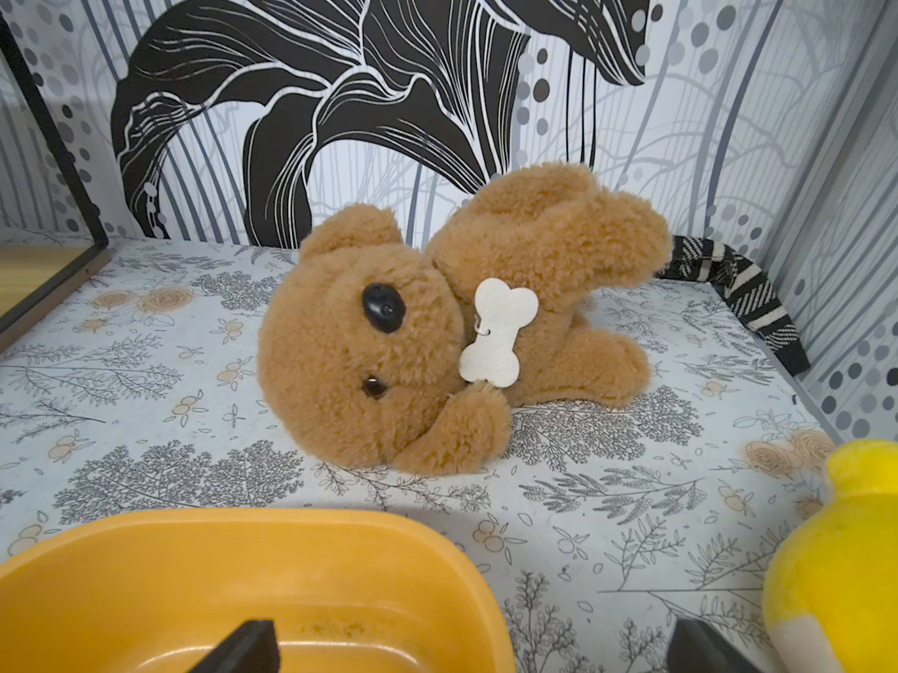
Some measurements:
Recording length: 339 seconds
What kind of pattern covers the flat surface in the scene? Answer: Flowers and leafy sprigs
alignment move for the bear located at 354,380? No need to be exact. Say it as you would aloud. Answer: six centimetres left, then zero centimetres up
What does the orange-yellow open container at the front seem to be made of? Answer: Smooth plastic
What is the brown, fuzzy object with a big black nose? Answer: A stuffed animal toy
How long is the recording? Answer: The recording is 339 seconds long.
